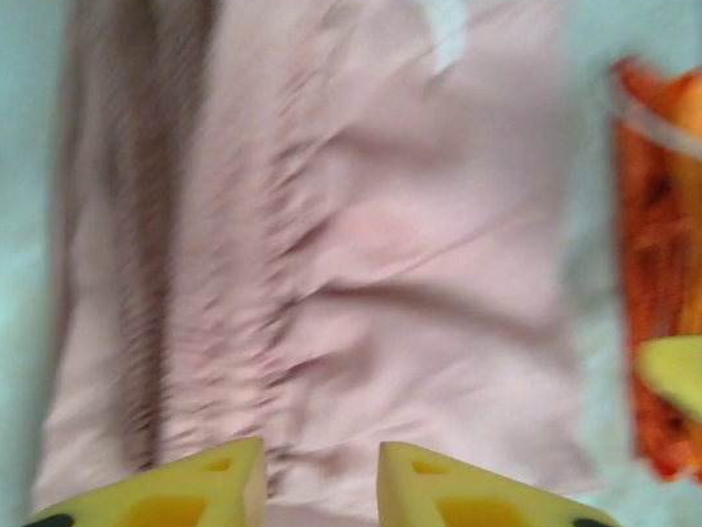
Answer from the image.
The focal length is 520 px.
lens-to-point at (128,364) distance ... 16.1 cm.
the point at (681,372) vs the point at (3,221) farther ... The point at (681,372).
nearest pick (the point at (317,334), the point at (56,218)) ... The point at (56,218).
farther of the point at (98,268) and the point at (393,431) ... The point at (393,431).
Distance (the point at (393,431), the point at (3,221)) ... 15.3 cm.
